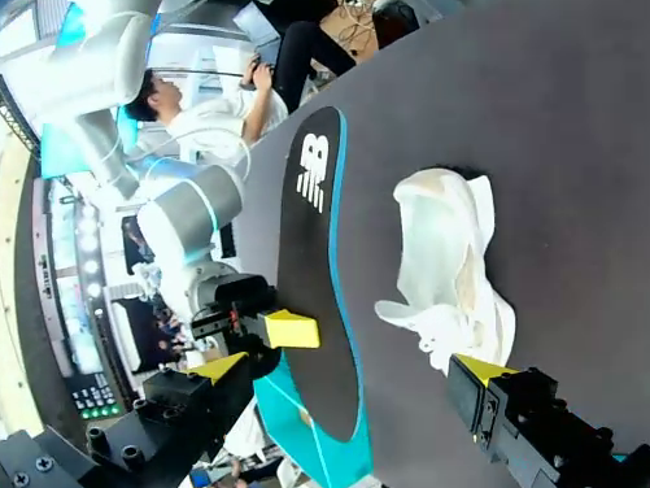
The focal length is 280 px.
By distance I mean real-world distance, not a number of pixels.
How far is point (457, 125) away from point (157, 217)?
0.422 metres

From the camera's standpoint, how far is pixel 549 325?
23.3 cm

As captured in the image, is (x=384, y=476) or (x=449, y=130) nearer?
(x=449, y=130)

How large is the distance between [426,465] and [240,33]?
211.0cm

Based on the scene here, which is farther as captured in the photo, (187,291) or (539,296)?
(187,291)

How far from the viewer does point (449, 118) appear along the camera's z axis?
31.9cm

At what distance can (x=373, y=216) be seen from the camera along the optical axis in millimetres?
459

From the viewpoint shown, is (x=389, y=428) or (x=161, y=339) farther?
(x=161, y=339)

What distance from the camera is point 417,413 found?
412 millimetres

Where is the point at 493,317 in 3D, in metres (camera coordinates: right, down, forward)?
(0.182, 0.079, 0.249)

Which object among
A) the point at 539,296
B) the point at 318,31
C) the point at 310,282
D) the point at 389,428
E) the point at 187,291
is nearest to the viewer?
the point at 310,282

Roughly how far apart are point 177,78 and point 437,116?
3056 mm

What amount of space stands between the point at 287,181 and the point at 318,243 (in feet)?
0.204

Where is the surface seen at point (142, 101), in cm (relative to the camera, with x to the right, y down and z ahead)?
(-81.4, -62.0, 88.3)

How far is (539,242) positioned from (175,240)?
17.91 inches

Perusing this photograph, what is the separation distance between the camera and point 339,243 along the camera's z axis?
1.775 feet

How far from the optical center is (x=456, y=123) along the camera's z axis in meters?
0.313

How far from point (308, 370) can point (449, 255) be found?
8.63 inches

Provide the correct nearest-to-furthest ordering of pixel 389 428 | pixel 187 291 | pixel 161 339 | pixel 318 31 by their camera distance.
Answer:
pixel 187 291, pixel 389 428, pixel 318 31, pixel 161 339

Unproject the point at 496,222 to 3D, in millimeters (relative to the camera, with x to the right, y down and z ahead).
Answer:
(207, -28, 288)

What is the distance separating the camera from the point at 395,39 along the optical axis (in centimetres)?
82.2

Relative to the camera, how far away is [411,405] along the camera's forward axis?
42.3 cm

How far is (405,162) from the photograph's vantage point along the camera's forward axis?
0.390 metres
